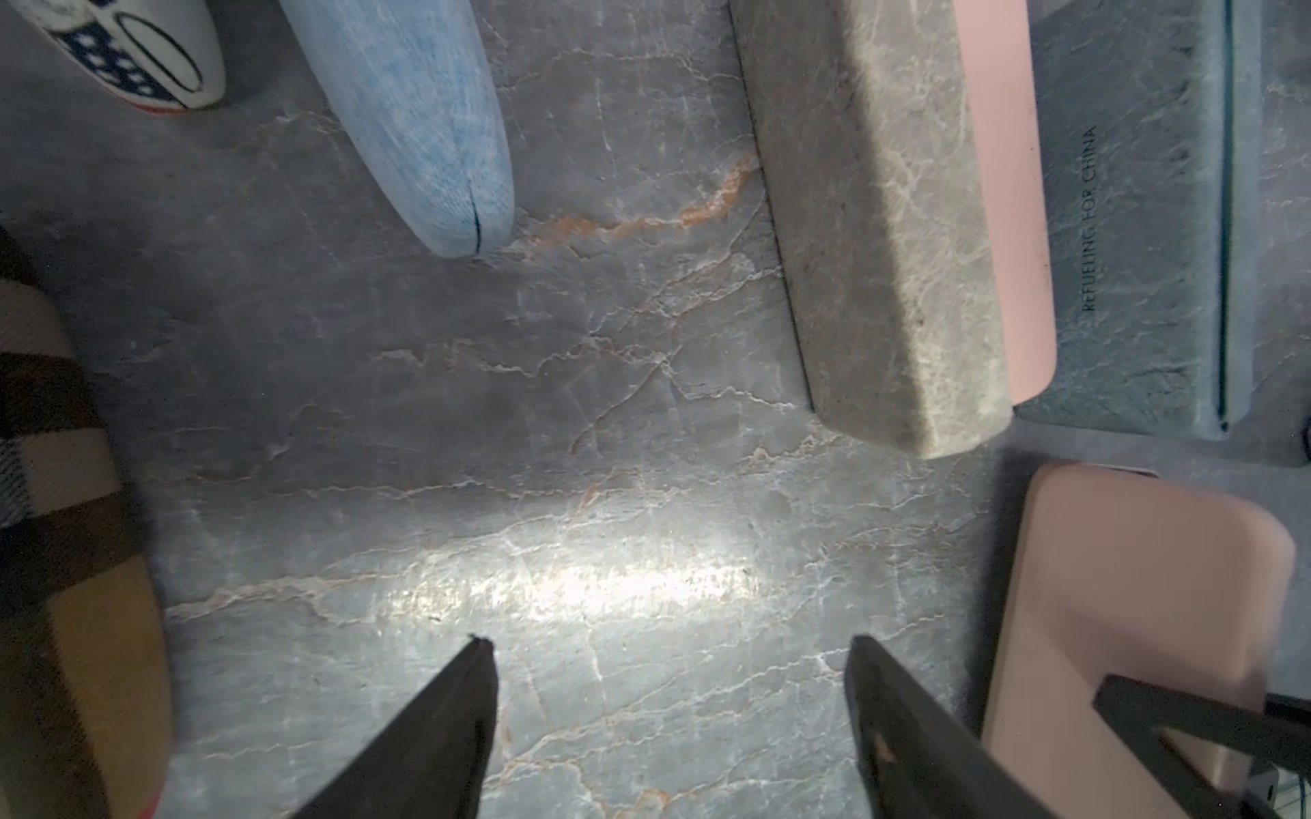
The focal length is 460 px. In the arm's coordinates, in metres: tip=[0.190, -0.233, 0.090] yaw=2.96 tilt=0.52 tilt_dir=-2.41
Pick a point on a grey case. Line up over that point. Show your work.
Grey case: pixel (1144, 72)
Spot straight below the gripper: (590, 536)
Offset right in the image ≈ 0.191 m
Offset up in the image ≈ 0.157 m
Image right, in the arm's axes = (cos(yaw), sin(yaw)) = (cos(2.96), sin(2.96)) = (-0.984, 0.181)
Image up, in the arm's axes = (-sin(yaw), cos(yaw)) = (-0.181, -0.984)
Move = offset right × image right + offset up × image up = 0.191 × (-0.984, 0.181) + 0.157 × (-0.181, -0.984) = (-0.216, -0.120) m
New position = tip + move = (0.190, -0.233) + (-0.216, -0.120) = (-0.026, -0.353) m
Distance to move = √((-0.216)² + (-0.120)²) = 0.247 m
Lined up to begin with (within 0.02 m)? 0.247 ≥ 0.02, so no
